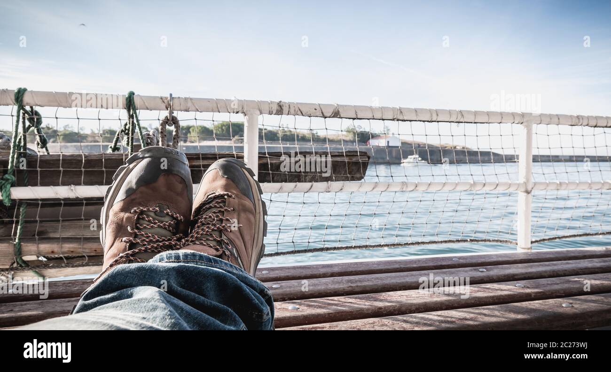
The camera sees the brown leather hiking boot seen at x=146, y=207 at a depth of 58.8 centimeters.
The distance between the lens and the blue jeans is 34.5 centimeters.
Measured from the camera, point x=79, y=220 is 77.8 centimeters away.
